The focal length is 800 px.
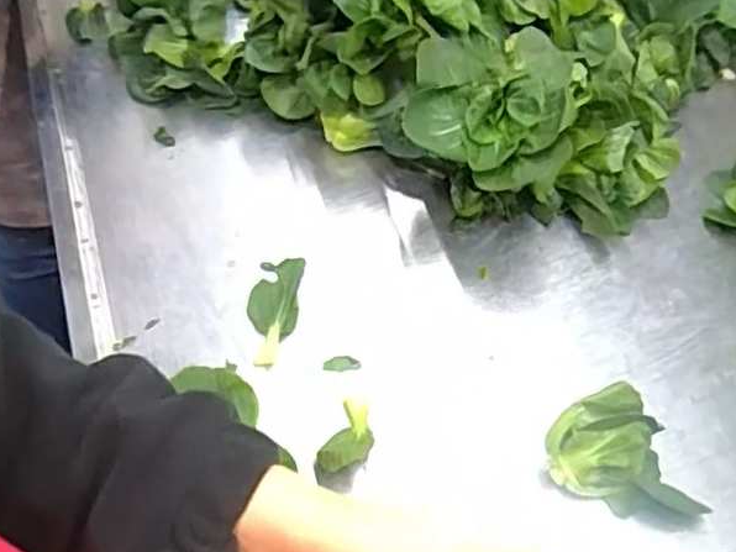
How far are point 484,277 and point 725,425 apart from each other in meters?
0.22

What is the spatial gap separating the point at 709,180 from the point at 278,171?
0.39 metres

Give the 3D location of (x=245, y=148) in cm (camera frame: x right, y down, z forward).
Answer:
(-11.2, -11.6, 73.4)

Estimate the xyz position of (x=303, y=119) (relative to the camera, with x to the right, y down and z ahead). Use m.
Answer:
(-0.059, -0.143, 0.736)

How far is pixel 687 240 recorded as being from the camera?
0.69 meters

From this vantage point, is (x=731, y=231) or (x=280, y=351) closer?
(x=280, y=351)

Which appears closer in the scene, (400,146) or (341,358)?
(341,358)

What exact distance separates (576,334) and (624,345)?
0.128 ft

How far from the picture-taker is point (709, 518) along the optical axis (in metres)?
0.56

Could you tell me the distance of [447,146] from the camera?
24.50 inches

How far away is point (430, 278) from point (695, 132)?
306 mm

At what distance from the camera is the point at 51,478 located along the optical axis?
0.34m

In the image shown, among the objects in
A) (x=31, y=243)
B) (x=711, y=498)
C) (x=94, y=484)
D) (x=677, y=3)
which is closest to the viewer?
(x=94, y=484)

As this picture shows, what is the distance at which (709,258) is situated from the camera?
2.232 feet

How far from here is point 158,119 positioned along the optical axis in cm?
74.2

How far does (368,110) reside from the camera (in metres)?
0.69

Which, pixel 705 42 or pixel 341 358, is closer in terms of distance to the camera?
pixel 341 358

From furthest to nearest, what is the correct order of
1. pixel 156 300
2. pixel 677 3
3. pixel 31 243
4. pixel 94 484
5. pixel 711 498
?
pixel 31 243 > pixel 677 3 > pixel 156 300 > pixel 711 498 > pixel 94 484

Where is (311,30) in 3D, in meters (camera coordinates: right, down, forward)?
(-0.047, -0.208, 0.682)

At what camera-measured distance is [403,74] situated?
26.92 inches

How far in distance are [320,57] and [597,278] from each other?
0.30 meters

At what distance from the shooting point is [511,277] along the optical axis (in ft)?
2.18

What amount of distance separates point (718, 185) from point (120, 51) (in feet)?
1.87
